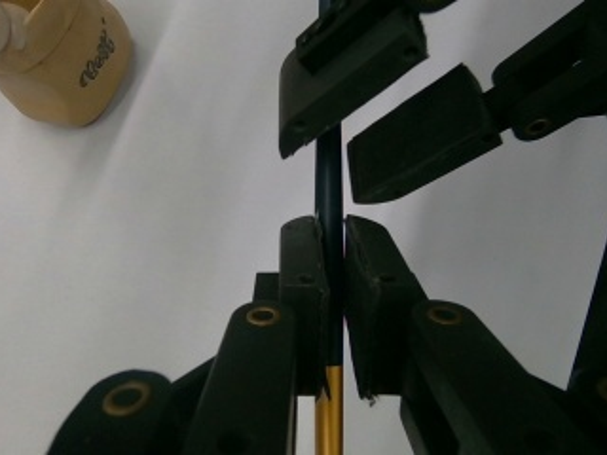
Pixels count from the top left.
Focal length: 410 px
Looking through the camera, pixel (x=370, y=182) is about 12.0 cm away.
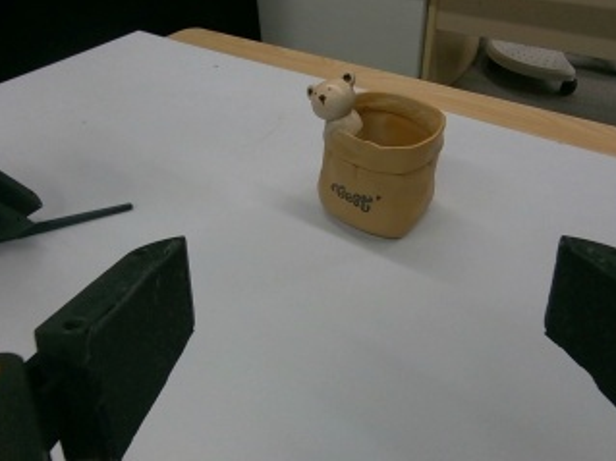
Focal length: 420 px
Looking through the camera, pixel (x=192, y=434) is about 20.8 cm away.
